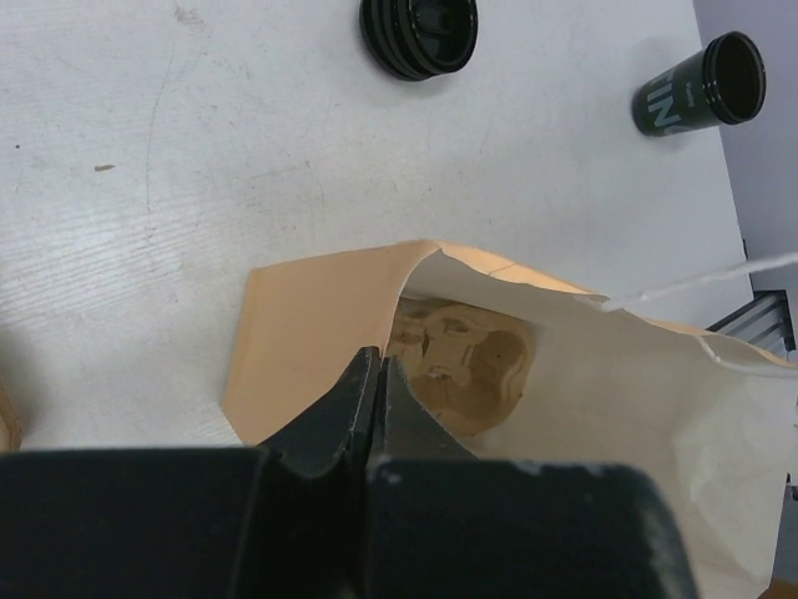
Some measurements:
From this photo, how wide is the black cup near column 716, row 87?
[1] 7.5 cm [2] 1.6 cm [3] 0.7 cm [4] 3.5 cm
[1]
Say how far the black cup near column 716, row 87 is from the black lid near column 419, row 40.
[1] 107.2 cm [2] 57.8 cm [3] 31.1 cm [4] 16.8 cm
[3]
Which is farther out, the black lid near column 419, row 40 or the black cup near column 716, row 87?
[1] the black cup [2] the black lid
[1]
